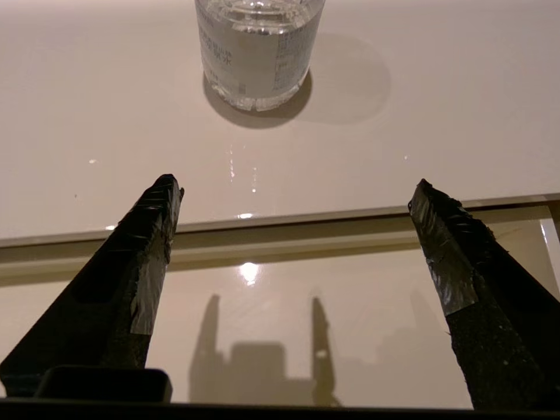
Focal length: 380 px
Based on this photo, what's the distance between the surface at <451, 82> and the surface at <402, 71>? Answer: 3.3 centimetres
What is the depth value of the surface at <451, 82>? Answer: 25.1 centimetres
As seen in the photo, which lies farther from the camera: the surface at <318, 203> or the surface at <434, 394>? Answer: The surface at <434, 394>
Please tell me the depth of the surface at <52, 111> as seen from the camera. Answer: 22.5 centimetres
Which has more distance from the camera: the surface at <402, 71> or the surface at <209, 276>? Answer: The surface at <209, 276>
